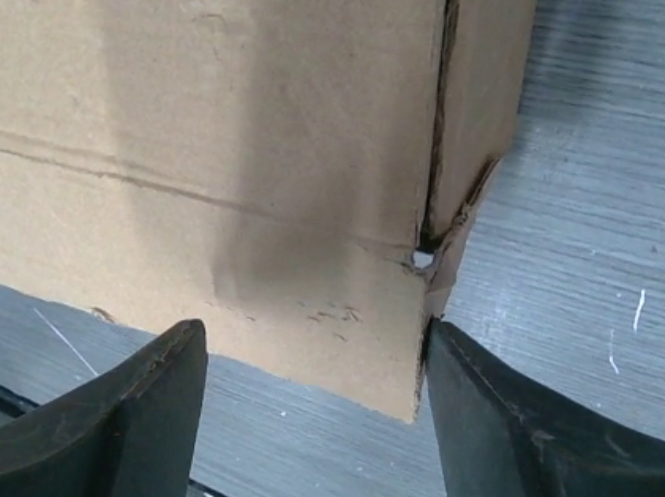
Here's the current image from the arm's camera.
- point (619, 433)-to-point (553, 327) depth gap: 13.7 centimetres
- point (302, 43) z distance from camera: 11.8 centimetres
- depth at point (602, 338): 21.0 centimetres
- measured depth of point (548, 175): 18.4 centimetres
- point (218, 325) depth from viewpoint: 16.4 centimetres
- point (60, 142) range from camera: 15.3 centimetres
